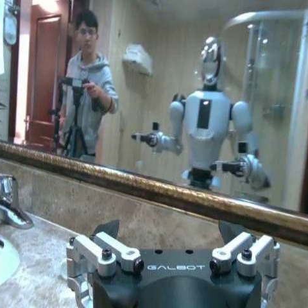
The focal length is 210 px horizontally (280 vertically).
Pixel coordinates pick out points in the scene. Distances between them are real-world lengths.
measured distance the spot at [185, 232] to the spot at [79, 228]:
339 mm
est. distance the spot at [138, 232] to the spot at [208, 70]:
931 mm
foreground pick, the spot at [287, 184] vs the spot at [208, 70]:
the spot at [208, 70]
the spot at [138, 232] distance from lens:
577 mm
